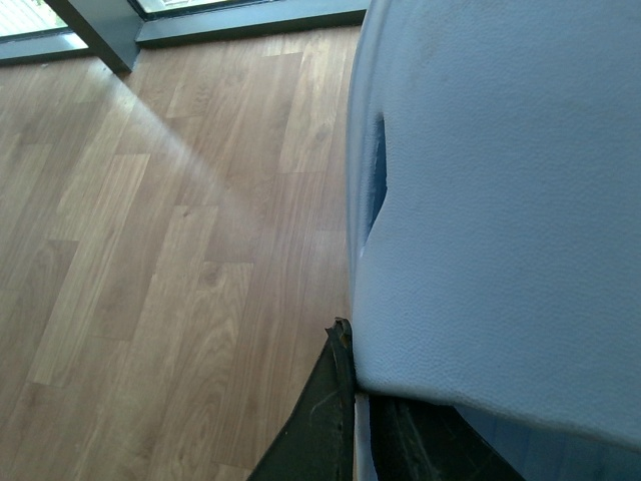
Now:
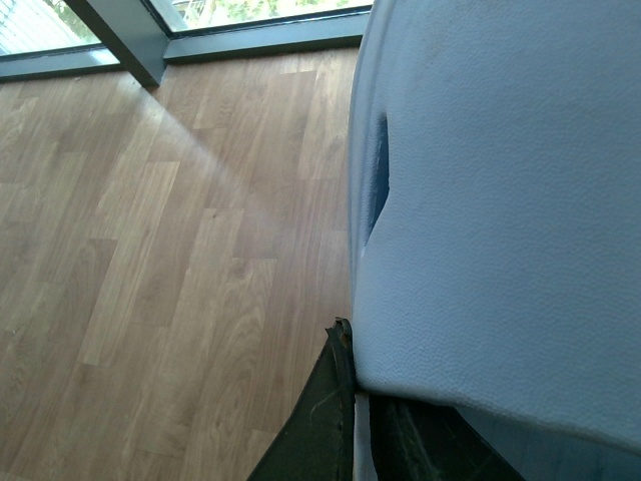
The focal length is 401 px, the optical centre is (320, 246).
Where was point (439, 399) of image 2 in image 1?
on the gripper
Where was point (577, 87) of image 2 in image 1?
moved
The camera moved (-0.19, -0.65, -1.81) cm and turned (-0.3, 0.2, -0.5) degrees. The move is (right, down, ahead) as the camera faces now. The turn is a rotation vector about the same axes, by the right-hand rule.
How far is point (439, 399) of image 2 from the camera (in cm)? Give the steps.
Match in image 1: it moves with the camera, so can't triangulate
Estimated depth ≈ 6.6 cm
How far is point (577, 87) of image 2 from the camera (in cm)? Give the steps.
Match in image 1: it moved, so can't triangulate
Estimated depth ≈ 6.3 cm
